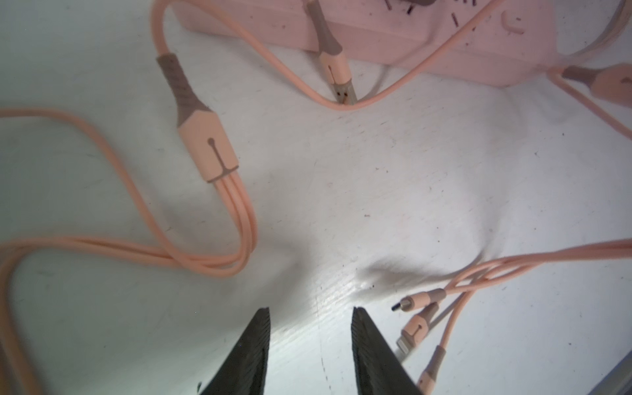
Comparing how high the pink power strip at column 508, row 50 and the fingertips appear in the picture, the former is higher.
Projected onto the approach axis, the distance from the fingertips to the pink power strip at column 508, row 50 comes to 9.3cm.
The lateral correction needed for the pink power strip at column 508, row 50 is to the right.
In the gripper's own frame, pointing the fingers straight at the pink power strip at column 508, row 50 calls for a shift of 11.7cm right and 10.1cm up.
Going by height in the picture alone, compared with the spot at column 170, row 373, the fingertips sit higher.
